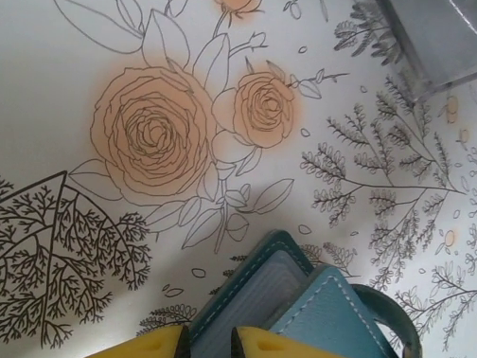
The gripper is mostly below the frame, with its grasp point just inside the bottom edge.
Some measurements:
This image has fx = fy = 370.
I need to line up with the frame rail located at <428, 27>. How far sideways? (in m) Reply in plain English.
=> It's 0.087 m to the right.
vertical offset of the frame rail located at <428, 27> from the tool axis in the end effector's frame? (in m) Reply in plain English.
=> Around 0.073 m up, I think.
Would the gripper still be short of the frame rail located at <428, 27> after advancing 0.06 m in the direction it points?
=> Yes
